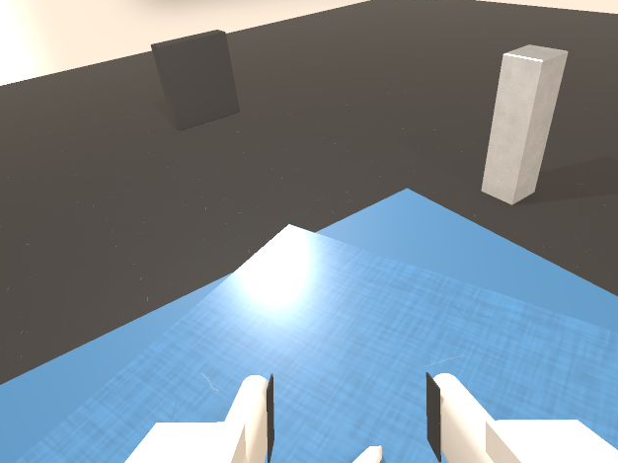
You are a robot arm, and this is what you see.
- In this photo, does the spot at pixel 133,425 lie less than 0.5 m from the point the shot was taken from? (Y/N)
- Y
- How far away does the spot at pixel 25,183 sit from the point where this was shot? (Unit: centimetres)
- about 218.7 cm
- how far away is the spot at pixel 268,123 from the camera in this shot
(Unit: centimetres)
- about 253.4 cm
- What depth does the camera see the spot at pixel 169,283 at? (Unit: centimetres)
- about 148.2 cm
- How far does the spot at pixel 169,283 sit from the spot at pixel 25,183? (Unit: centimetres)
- about 123.6 cm
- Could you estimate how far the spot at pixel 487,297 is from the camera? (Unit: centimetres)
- about 31.7 cm
